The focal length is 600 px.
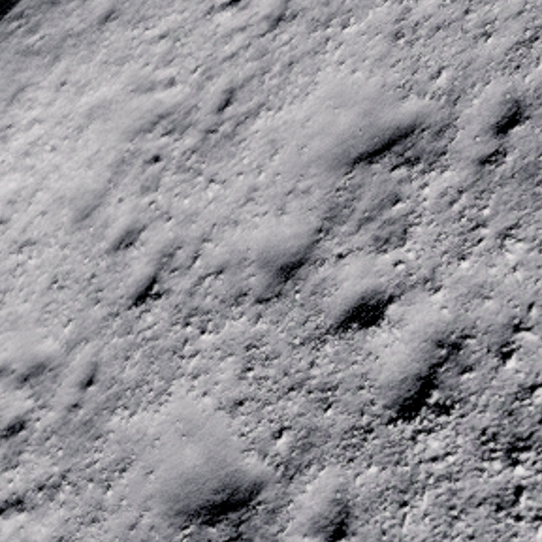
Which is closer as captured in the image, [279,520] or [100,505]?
[279,520]

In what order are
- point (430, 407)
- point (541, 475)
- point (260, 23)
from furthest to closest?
point (260, 23), point (430, 407), point (541, 475)

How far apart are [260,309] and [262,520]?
223 centimetres

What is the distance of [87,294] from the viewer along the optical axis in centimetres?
872

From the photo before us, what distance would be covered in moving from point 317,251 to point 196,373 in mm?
1952

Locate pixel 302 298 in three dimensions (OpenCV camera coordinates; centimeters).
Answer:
(36, 32, 643)

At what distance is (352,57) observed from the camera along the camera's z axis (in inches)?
291

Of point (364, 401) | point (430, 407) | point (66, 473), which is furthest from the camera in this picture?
point (66, 473)

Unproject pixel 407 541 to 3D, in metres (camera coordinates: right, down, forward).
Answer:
(1.14, 2.24, 4.73)

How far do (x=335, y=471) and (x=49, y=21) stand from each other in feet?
35.4

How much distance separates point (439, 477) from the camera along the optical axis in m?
4.78

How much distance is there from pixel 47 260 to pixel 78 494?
3.79 m

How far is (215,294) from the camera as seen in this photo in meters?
7.22

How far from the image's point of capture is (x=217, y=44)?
9.27 m

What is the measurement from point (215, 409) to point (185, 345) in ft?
3.23

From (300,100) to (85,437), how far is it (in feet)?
16.2

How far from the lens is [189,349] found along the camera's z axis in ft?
23.3

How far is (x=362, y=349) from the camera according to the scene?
18.8 ft

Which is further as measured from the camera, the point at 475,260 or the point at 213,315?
the point at 213,315

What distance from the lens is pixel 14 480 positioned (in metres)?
8.01

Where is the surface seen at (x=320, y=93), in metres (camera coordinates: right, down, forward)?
(0.65, -2.13, 7.50)

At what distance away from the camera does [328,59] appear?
7.65 metres

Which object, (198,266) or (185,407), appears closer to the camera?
(185,407)
